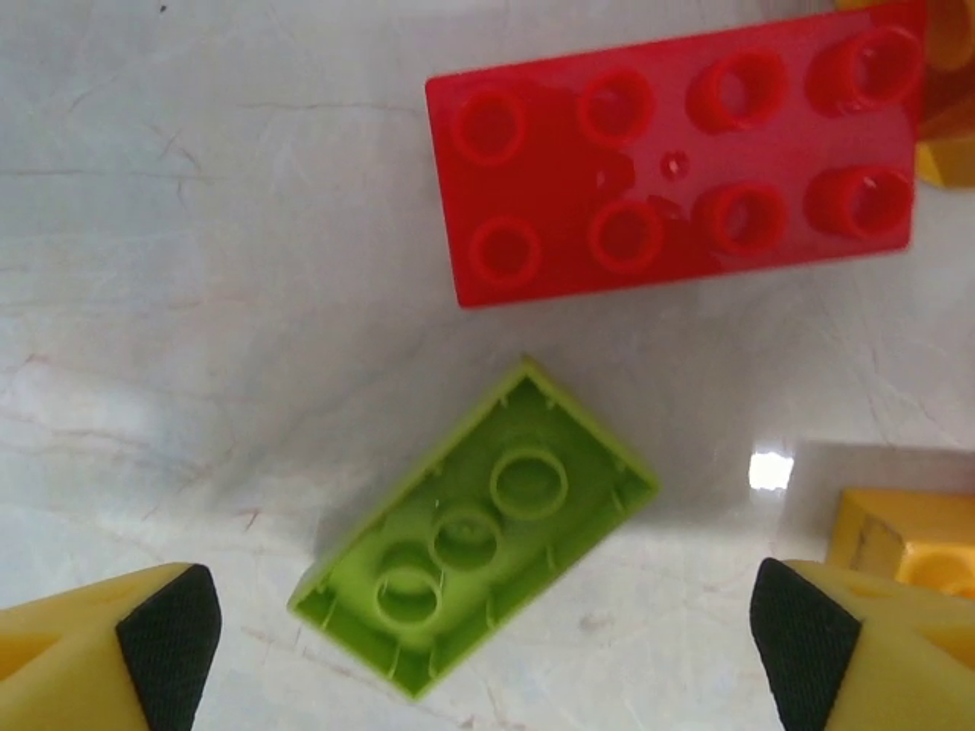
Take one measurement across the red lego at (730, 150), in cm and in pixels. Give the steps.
Physical size ≈ 6.1 cm
Opposite edges: (442, 193), (916, 123)
Size in pixels = √((916 - 442)² + (193 - 123)²) = 479 px
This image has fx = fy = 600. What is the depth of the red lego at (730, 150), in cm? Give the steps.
Depth = focal length × physical size / size in pixels = 600 × 6.1 / 479 = 7.6 cm
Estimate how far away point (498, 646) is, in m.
0.12
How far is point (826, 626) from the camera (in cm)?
7.4
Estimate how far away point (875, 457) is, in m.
0.11
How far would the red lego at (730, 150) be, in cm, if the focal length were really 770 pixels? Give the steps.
Depth = focal length × physical size / size in pixels = 770 × 6.1 / 479 = 9.8 cm
